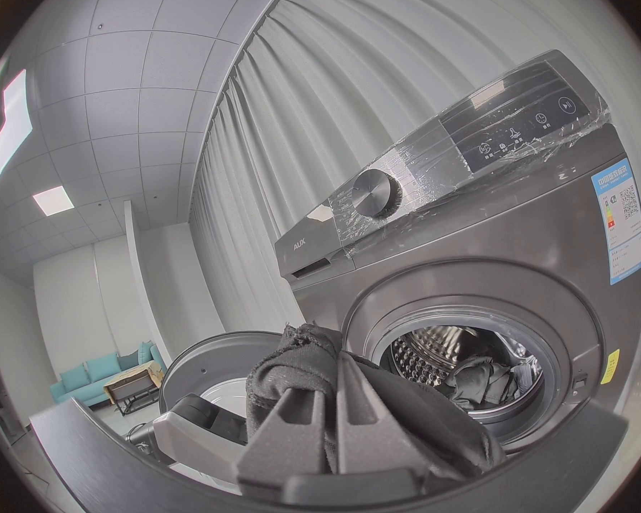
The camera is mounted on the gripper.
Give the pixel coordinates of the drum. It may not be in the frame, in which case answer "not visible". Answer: (476, 381)
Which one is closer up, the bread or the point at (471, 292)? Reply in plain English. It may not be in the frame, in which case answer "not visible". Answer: not visible
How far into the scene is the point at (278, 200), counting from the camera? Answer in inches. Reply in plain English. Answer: Depth: 47.7 inches.
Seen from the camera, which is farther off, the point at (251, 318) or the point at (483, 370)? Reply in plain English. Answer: The point at (251, 318), it's more distant.
